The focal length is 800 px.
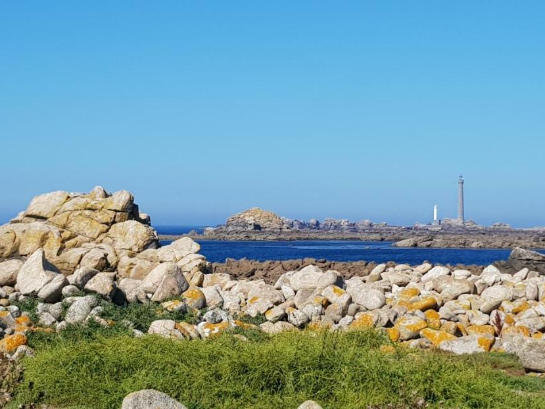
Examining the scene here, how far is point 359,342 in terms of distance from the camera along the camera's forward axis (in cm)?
1444

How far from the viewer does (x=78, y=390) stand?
10.8m

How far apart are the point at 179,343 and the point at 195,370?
1.67 metres

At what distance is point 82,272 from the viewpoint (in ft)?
63.1

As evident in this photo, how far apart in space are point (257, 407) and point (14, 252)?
53.8 feet

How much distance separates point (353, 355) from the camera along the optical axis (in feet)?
38.1

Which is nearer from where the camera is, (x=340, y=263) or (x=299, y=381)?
(x=299, y=381)

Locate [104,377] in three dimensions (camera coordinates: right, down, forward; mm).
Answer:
(-2333, 2393, 11081)

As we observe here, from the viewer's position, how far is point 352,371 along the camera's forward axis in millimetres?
10901

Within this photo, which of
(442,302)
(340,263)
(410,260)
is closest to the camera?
(442,302)

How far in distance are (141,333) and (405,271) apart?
1280cm

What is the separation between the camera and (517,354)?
15.6 meters

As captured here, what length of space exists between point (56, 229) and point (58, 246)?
0.75m

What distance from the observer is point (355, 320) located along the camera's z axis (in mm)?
18835

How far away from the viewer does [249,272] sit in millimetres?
29363

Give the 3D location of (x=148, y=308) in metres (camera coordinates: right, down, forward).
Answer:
(-2.92, 2.45, 18.75)

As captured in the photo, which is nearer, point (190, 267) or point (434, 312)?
point (434, 312)

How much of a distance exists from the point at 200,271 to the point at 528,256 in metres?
15.0

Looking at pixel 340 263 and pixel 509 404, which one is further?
pixel 340 263

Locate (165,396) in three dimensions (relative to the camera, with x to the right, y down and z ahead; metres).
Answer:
(-1.25, 2.24, 9.34)

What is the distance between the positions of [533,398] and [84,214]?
18381 millimetres

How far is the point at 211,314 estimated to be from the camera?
1821cm

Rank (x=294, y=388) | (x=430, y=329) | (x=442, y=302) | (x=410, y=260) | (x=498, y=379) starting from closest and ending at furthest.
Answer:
(x=294, y=388) → (x=498, y=379) → (x=430, y=329) → (x=442, y=302) → (x=410, y=260)
